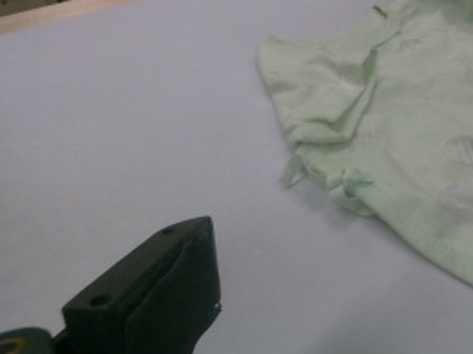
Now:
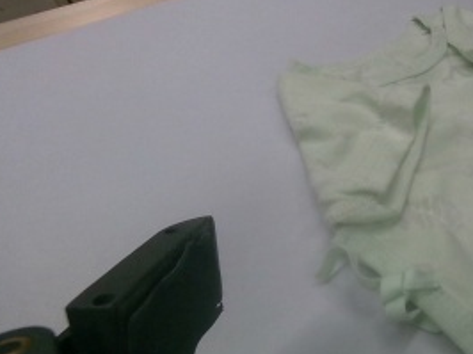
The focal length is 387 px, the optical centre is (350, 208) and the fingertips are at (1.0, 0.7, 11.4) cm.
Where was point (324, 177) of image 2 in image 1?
[289, 113]
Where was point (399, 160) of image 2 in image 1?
[350, 103]
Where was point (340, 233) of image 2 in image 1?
[299, 149]
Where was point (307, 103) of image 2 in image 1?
[278, 64]
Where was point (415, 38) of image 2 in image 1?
[374, 21]
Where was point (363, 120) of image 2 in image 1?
[324, 76]
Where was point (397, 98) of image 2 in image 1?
[350, 58]
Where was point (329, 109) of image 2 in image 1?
[296, 69]
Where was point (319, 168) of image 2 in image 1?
[286, 108]
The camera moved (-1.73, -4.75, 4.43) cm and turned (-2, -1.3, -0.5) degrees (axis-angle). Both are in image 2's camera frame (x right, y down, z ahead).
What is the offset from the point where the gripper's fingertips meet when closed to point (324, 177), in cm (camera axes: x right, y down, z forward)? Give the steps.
In image 1: (289, 113)
Lens distortion: small
Corrected for the turn = (289, 113) rotated by (2, 1.3, 0.5) degrees = (298, 98)
Shift in y = 98 - 177 = -79 px
Pixels from centre = 98 - 208 = -110 px
Depth = (focal length * move down - pixels from centre * move ahead) / shift = (387 * (-4.75) - (-110) * 4.43) / (-79) = (-1838.25 - (-487.3)) / (-79) = -1350.95 / (-79) = 17.1 cm
Right of the camera = (x - centre x) * depth / focal length = (324 - 350) * 17.1 / 387 = -1.1 cm
Down from the camera = (y - centre y) * depth / focal length = (177 - 208) * 17.1 / 387 = -1.4 cm
From the fingertips = (right, down, depth) - fingertips = (-1.1, -1.4, 17.1) - (1.0, 0.7, 11.4) = (-2.1, -2.1, 5.7) cm
Would closing now pinch that exact spot? no
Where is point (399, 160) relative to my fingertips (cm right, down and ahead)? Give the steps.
In image 1: (350, 103)
Lens distortion: small
Corrected for the turn = (350, 103) rotated by (2, 1.3, 0.5) degrees = (360, 88)
Shift in y = 88 - 160 = -72 px
Pixels from centre = 88 - 208 = -120 px
Depth = (focal length * move down - pixels from centre * move ahead) / shift = (387 * (-4.75) - (-120) * 4.43) / (-72) = (-1838.25 - (-531.6)) / (-72) = -1306.65 / (-72) = 18.1 cm
Right of the camera = (x - centre x) * depth / focal length = (399 - 350) * 18.1 / 387 = 2.3 cm
Down from the camera = (y - centre y) * depth / focal length = (160 - 208) * 18.1 / 387 = -2.2 cm
From the fingertips = (right, down, depth) - fingertips = (2.3, -2.2, 18.1) - (1.0, 0.7, 11.4) = (1.3, -2.9, 6.7) cm
Would closing now pinch that exact spot? no
